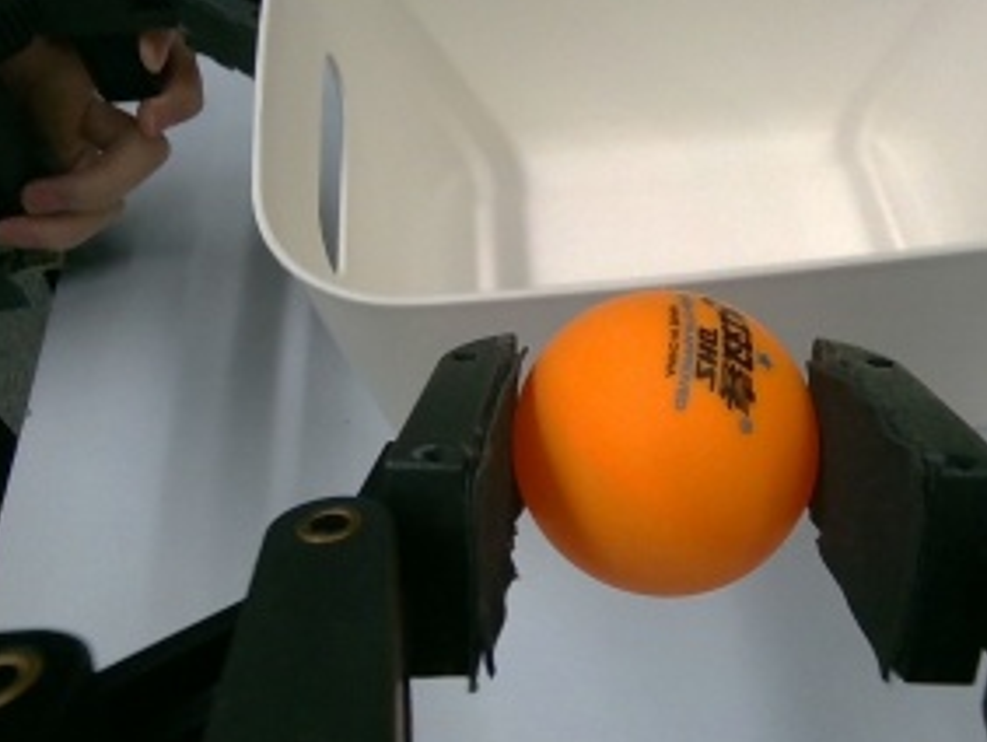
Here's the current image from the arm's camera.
Is the orange ball's pixel x-coordinate less than half the image width? no
If the orange ball were slid sideways to the nearer side edge of the photo, which edge would it reach, right or left? right
